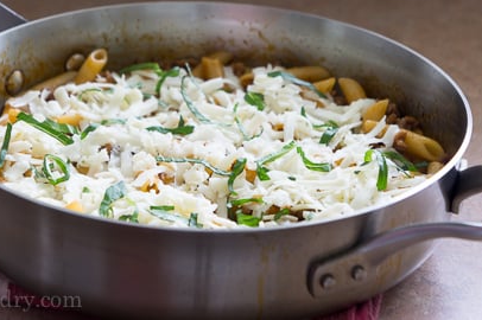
How far does the green herb located at (204,164) extend at its longest? No need to be exact.
5 cm
Exceeds 2 cm in width: the penne pasta located at (309,72)?
no
Does a 2 cm opening suffice to grasp the green basil leaf located at (48,128) across its width?
yes
What's the depth to the green herb located at (204,164)? No need to be exact.
77 cm
